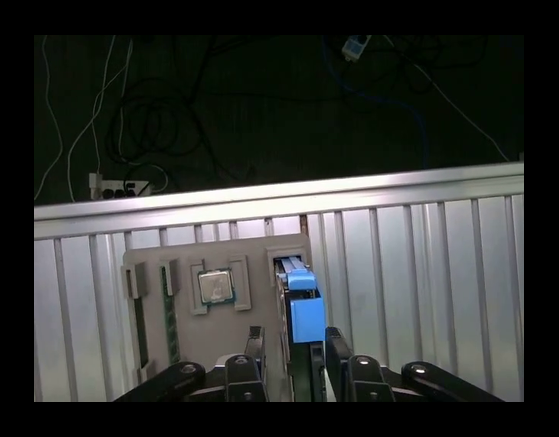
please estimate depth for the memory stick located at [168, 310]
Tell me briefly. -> Maybe 12.4 inches.
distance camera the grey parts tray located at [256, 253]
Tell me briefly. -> 13.1 inches, roughly.
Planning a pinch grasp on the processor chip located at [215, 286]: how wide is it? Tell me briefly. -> It's about 1.4 inches across.
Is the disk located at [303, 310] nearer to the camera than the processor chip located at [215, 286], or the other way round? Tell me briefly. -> The disk is closest.
